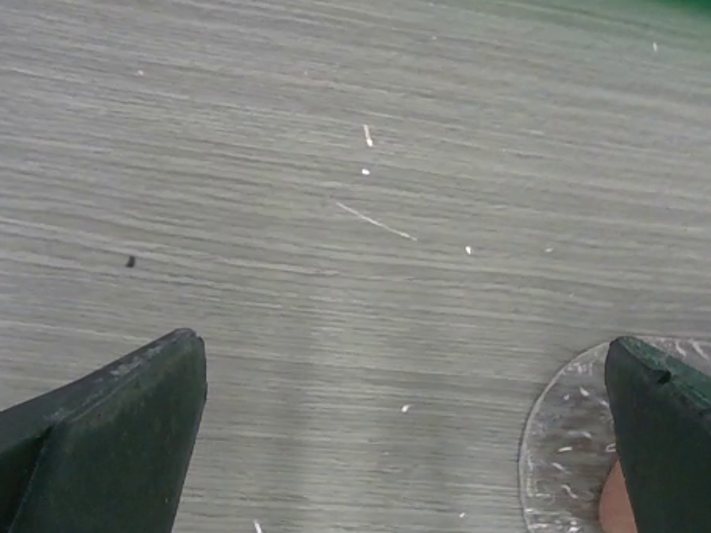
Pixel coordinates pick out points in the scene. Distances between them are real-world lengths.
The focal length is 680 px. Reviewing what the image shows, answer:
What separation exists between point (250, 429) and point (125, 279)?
0.248 ft

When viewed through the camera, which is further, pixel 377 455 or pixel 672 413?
pixel 377 455

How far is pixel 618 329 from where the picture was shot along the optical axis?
28.4cm

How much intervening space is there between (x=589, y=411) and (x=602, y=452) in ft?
0.055

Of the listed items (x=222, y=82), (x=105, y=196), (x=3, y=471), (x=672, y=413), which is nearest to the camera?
(x=3, y=471)

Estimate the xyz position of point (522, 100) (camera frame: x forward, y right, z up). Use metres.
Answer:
(0.314, 0.079, 0.078)

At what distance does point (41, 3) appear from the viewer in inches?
11.88

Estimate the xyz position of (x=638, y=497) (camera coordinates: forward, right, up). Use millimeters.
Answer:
(124, 54, -44)

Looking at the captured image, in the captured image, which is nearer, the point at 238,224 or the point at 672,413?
the point at 672,413

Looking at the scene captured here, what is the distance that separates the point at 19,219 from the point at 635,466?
0.241 m

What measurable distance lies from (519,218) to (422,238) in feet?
0.150

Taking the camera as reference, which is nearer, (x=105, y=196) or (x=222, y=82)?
(x=105, y=196)

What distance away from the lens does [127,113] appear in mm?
290

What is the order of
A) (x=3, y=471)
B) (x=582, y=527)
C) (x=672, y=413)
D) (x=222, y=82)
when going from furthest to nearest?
1. (x=222, y=82)
2. (x=582, y=527)
3. (x=672, y=413)
4. (x=3, y=471)

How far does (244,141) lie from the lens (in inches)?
11.49

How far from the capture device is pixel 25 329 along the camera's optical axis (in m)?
0.259

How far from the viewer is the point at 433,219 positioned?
29.0cm

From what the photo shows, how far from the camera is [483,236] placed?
11.43 inches

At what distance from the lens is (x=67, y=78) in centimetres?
29.2

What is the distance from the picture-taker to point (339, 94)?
304 mm

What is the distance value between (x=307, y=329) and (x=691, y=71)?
23.6cm

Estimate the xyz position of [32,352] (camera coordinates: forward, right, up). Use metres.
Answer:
(0.257, -0.118, -0.031)

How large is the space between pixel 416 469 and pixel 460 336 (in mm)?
56
